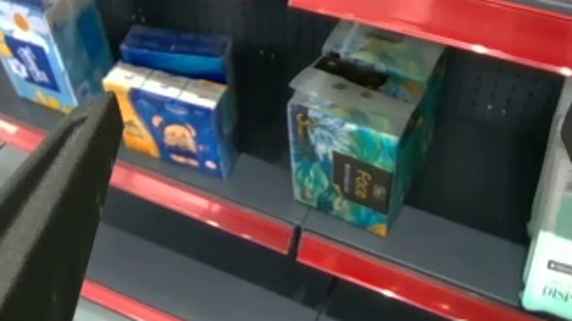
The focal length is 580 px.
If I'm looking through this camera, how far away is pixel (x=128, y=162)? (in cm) 74.5 centimeters
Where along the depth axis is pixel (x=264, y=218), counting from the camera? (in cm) 69.6 centimeters
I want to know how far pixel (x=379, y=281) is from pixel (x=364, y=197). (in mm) 102 millimeters
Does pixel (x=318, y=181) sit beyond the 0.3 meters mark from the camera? yes
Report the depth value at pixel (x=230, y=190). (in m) 0.719 meters
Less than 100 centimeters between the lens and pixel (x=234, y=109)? yes
